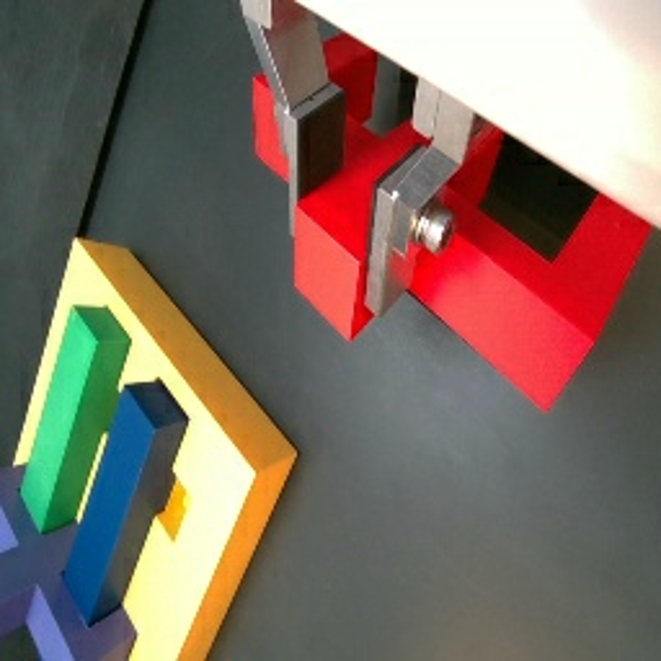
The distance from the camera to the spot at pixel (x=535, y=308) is 5.4 inches.
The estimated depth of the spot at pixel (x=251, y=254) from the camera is 12.6 inches.
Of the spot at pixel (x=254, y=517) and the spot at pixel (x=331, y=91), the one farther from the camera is the spot at pixel (x=254, y=517).
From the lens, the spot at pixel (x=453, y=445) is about 9.7 inches away.
